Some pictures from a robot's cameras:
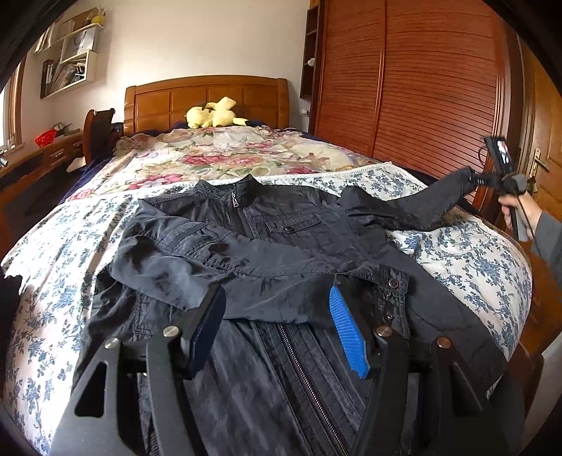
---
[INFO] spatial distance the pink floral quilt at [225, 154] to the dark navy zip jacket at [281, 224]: 73 cm.
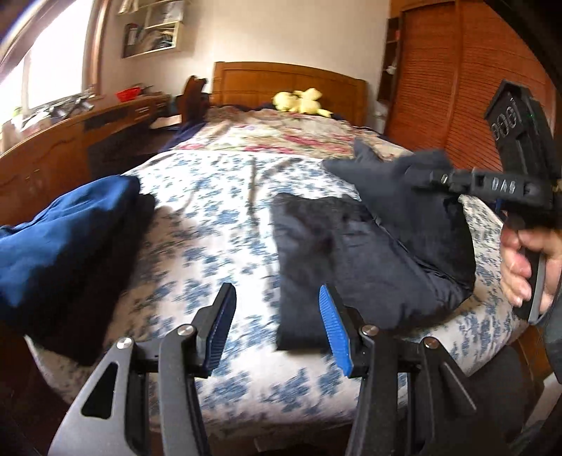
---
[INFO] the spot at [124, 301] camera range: 22 cm.
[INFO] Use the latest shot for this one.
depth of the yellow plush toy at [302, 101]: 156 cm.
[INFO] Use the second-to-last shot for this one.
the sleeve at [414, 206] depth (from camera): 48 cm.
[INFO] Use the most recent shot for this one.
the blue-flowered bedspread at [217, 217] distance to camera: 41 cm.
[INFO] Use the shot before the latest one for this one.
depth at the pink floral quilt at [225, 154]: 100 cm.
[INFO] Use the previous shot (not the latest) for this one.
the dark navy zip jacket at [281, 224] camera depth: 44 cm.
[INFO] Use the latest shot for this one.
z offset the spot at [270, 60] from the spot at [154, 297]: 127 cm.
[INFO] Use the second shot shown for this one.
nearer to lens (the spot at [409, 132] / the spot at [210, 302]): The spot at [210, 302].
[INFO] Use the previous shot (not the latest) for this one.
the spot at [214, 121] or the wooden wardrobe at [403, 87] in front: The wooden wardrobe at [403, 87].
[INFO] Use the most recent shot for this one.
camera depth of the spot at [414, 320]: 21 cm.
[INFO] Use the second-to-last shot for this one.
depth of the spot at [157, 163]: 86 cm.
